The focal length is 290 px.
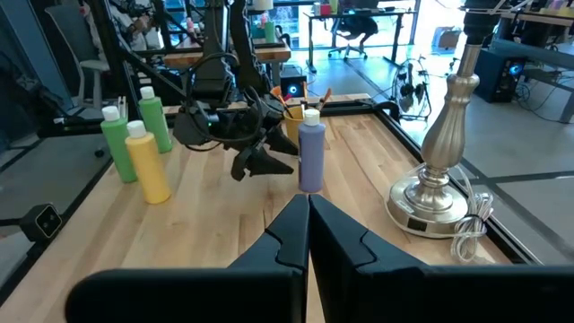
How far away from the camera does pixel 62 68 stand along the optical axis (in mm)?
3348

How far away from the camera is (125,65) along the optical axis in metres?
0.767

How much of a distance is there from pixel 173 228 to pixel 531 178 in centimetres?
235.0

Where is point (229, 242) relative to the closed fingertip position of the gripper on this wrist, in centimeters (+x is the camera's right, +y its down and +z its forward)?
(-10.2, 11.5, 36.8)

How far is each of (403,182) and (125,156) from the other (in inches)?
21.85

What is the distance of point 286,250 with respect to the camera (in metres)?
0.065

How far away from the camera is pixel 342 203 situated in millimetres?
552

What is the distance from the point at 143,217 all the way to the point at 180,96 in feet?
1.315

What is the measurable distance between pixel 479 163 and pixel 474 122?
799 mm

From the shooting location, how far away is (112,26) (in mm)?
719

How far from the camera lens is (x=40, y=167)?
2.305 meters

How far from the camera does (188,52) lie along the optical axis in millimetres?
1659

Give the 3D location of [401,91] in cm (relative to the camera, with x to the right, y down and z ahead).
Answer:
(102.3, -61.5, 256.4)

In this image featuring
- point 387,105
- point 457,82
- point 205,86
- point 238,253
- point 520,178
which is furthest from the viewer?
point 520,178

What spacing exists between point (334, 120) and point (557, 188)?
1892 millimetres

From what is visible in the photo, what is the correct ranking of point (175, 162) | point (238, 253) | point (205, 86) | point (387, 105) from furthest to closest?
point (387, 105), point (175, 162), point (205, 86), point (238, 253)

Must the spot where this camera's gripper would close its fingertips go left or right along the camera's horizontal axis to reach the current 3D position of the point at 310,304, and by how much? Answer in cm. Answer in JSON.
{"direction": "right", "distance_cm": 2.3}

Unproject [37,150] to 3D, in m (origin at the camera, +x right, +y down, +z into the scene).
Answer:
(-2.197, -0.094, 2.559)

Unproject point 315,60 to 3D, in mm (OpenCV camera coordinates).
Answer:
(473, -1576, 4586)

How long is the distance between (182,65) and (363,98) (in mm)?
1121

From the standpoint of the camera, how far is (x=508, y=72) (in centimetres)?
291.0

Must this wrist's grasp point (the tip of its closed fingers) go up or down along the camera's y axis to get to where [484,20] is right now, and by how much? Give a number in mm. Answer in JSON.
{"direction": "up", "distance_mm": 179}

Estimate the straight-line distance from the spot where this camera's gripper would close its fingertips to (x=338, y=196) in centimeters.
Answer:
47.1

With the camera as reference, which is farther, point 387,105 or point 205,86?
point 387,105

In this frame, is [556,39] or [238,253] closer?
[238,253]

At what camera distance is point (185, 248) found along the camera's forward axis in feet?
1.539

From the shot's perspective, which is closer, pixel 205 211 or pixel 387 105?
pixel 205 211
